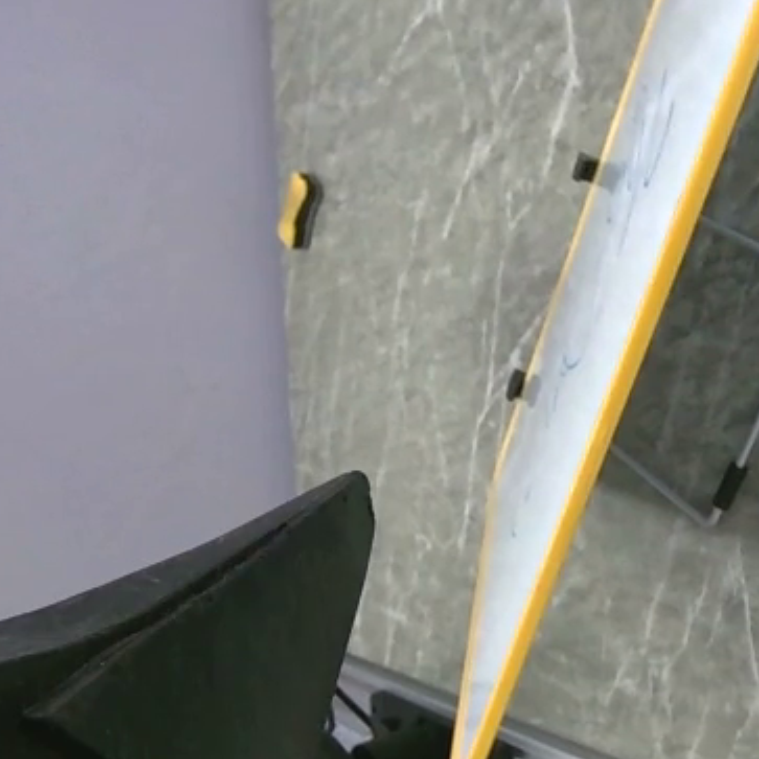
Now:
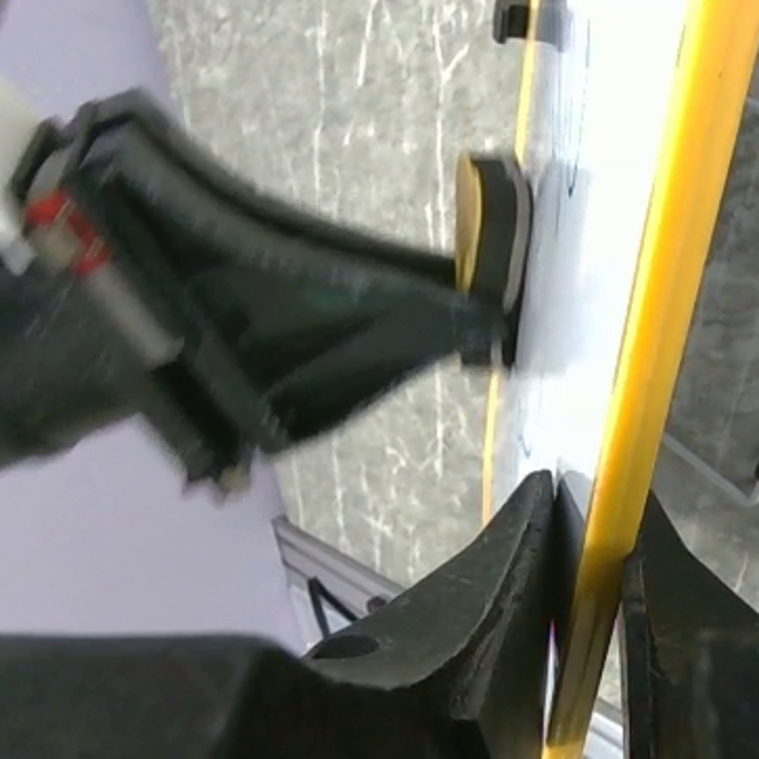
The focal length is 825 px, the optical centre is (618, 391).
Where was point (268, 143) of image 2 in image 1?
[359, 289]
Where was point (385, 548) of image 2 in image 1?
[398, 637]
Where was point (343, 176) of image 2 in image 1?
[419, 307]
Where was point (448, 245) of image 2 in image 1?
[496, 349]
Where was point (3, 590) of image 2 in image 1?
hidden
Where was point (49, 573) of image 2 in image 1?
hidden
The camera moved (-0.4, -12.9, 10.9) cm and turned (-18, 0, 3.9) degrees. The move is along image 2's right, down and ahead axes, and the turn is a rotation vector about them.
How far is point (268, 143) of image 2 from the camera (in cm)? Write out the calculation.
Same point in image 1: (359, 289)
Lens distortion: small
With the camera's turn undone = (359, 289) rotated by (18, 0, -3.9) degrees = (319, 26)
Shift in y = 26 - 143 = -117 px
Pixels from centre = 26 - 391 = -365 px
Depth = (focal length * move down - pixels from centre * move ahead) / shift = (825 * (-12.9) - (-365) * 10.9) / (-117) = (-10642.5 - (-3978.5)) / (-117) = -6664 / (-117) = 57.0 cm
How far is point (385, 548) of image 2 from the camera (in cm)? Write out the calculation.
Same point in image 1: (398, 637)
Lens distortion: small
With the camera's turn undone = (398, 637) rotated by (18, 0, -3.9) degrees = (416, 385)
Shift in y = 385 - 548 = -163 px
Pixels from centre = 385 - 391 = -6 px
Depth = (focal length * move down - pixels from centre * move ahead) / shift = (825 * (-12.9) - (-6) * 10.9) / (-163) = (-10642.5 - (-65.4)) / (-163) = -10577.1 / (-163) = 64.9 cm
